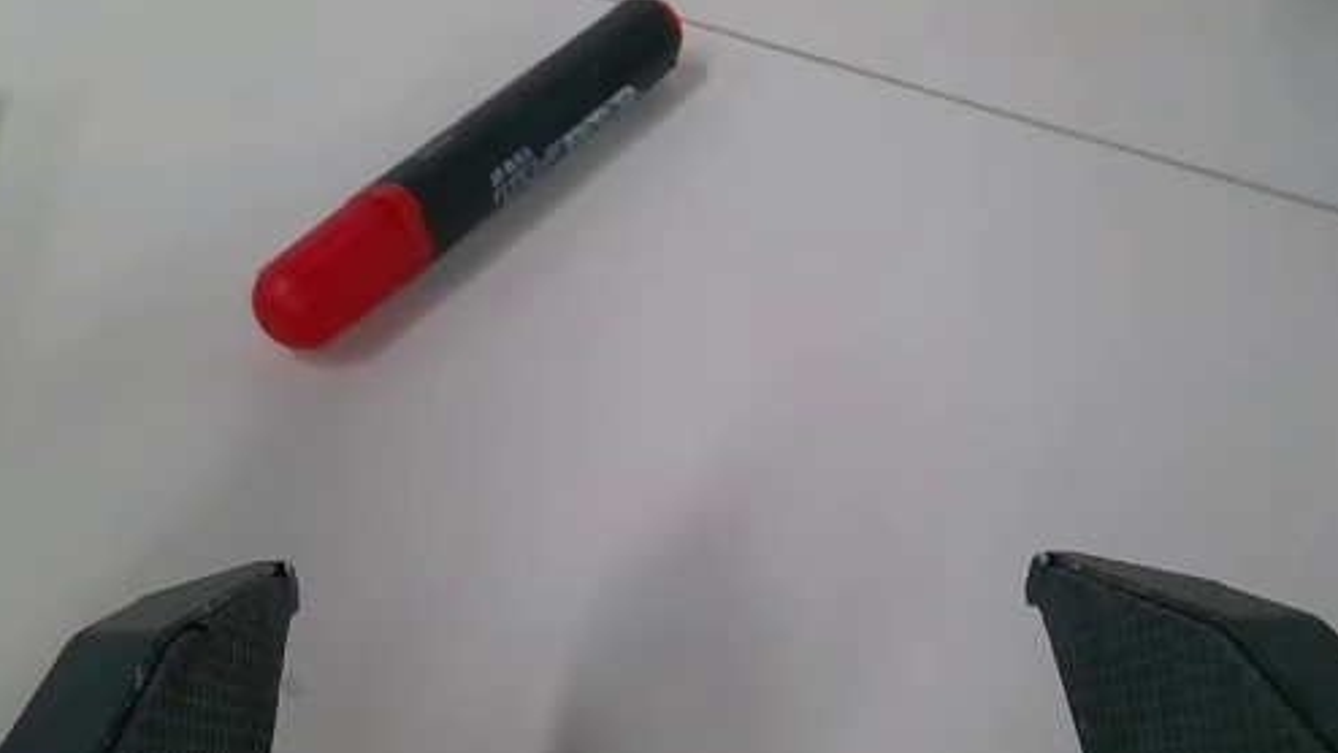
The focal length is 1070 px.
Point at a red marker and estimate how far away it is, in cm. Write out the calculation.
Position in the image: (483, 161)
Edges: (442, 135), (498, 208)
Apparent size = √((498 - 442)² + (208 - 135)²) = 92 px
Physical size ≈ 1.7 cm
Depth = focal length × physical size / apparent size = 1070 × 1.7 / 92 = 19.8 cm
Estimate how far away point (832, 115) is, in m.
0.245
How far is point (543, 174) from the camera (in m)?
0.226
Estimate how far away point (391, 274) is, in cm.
18.8
